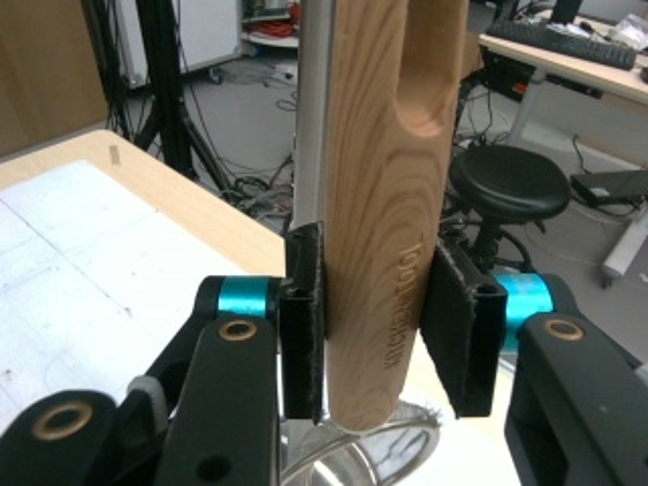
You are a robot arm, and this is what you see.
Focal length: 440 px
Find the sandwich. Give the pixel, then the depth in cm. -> I don't see the sandwich anywhere in the frame.
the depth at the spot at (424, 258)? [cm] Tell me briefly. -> Somewhere near 9.1 cm.
